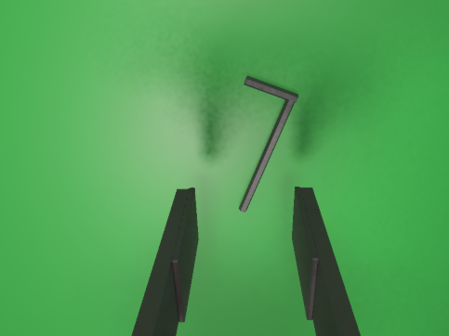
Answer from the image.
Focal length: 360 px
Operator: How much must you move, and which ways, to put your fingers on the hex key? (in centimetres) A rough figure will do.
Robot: right 1 cm, up 1 cm, forward 3 cm
